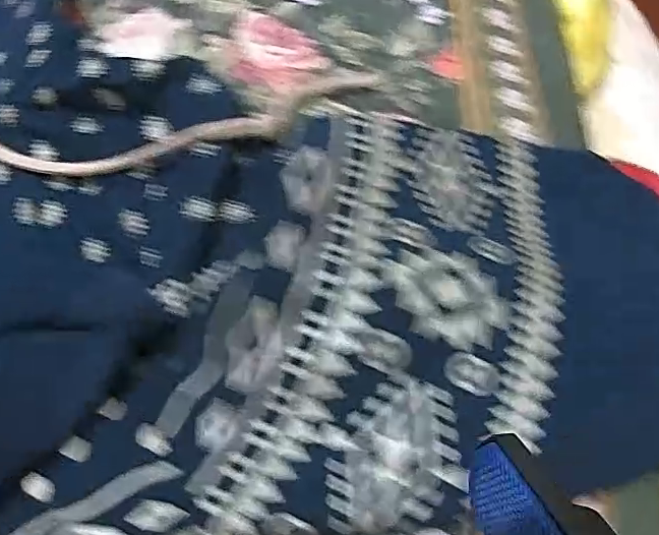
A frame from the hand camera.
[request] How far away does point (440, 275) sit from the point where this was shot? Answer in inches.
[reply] 7.9 inches
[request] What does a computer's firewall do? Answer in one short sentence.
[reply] It monitors network traffic and blocks connections that aren't allowed.
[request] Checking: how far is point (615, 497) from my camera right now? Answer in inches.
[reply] 6.7 inches
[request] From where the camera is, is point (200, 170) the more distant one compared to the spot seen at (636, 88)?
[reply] nope
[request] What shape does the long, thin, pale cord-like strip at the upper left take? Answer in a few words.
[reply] A wavy, curving line
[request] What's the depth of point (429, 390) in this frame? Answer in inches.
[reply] 7.3 inches
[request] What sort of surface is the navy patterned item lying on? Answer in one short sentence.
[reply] It is lying on a greenish cloth with a pink floral pattern.
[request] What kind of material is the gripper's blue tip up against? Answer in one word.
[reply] Fabric
